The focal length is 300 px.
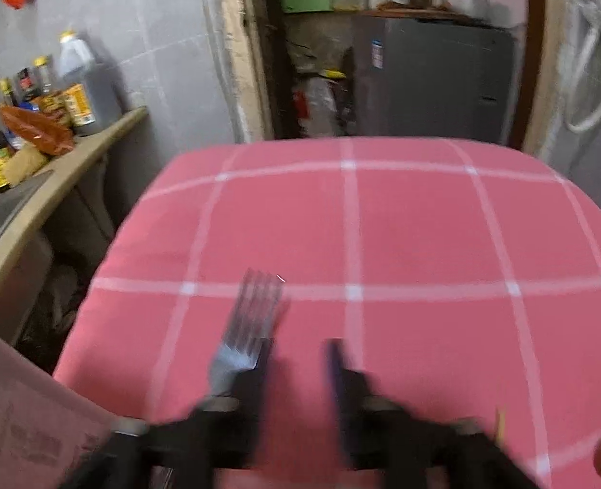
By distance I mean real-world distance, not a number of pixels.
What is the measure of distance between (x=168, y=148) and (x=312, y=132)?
3.253 ft

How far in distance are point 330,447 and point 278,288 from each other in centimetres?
9.4

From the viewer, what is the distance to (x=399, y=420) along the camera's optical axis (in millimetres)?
68

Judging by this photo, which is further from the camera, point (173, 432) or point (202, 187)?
point (202, 187)

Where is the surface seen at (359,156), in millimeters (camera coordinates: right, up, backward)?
(49, 73, -236)

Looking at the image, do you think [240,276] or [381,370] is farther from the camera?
[240,276]

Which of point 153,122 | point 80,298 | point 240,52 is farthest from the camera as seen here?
point 80,298

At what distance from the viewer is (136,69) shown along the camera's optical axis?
1.588 ft

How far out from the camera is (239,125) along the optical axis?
606 mm

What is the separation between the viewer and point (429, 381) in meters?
0.126

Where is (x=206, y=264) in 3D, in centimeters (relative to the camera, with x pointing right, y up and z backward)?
(-6.3, -1.3, -19.2)

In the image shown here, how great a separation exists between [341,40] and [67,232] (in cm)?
166.6

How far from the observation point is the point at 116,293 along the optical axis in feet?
0.605

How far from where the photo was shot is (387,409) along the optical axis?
7.3 cm

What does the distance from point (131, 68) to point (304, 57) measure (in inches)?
54.82

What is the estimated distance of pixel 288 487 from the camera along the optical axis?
9.8 centimetres

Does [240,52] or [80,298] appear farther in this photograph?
[80,298]

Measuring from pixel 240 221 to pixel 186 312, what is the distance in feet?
0.250

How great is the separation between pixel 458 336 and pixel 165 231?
217mm

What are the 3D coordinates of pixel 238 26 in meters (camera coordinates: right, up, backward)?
(-0.117, 0.425, -0.452)

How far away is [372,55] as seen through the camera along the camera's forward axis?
89.2 centimetres

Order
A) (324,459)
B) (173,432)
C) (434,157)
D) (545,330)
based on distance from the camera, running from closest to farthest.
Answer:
(173,432), (324,459), (545,330), (434,157)

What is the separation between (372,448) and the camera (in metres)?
0.061
